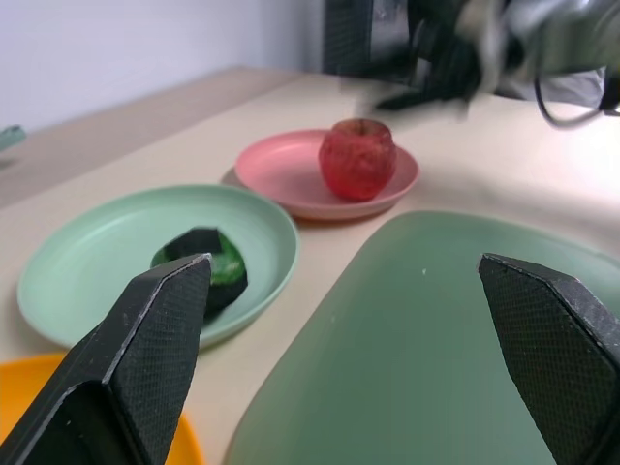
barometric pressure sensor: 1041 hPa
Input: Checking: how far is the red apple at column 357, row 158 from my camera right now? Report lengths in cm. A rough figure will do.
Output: Approx. 34 centimetres
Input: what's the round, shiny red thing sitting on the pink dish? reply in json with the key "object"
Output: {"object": "apple"}
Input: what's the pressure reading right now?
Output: 1041 hPa
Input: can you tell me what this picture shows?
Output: a gripper's dark textured fingers reach over a pale table with colourful plates, one holding a red fruit and another a dark green and black item, while a blurry dark arm-like shape hangs in the background.
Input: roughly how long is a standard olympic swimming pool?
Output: 50 metres
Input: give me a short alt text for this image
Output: gripper view of a tabletop set with colourful plates and a couple of items on them.
